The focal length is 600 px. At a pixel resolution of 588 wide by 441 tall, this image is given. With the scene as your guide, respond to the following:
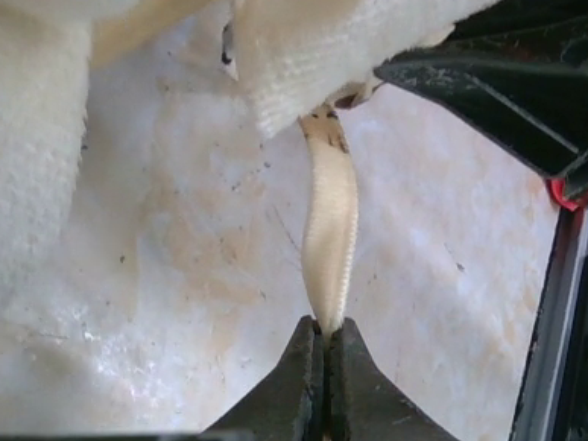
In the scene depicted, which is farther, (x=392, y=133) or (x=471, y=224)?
(x=471, y=224)

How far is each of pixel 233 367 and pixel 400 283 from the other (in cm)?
10.9

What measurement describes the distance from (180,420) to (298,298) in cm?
7.1

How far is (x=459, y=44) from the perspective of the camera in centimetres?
19.4

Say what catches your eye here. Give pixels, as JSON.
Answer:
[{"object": "flat cream tie", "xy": [333, 218]}]

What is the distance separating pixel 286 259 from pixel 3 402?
0.382ft

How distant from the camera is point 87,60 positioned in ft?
0.284

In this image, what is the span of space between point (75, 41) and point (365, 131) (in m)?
0.225

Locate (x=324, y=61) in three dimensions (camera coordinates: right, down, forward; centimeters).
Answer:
(0.6, -2.8, 10.7)

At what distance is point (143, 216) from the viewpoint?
0.673 ft

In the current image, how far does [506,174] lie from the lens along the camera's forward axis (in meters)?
0.392

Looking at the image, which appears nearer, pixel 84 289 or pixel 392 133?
pixel 84 289

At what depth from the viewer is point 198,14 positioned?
241 millimetres

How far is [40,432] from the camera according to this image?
0.551 feet

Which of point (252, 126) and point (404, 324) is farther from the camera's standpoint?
point (404, 324)

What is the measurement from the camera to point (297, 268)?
24.8 centimetres

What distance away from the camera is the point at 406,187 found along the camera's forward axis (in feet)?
1.023

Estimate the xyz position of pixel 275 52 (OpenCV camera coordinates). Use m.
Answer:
(-0.003, -0.030, 0.108)
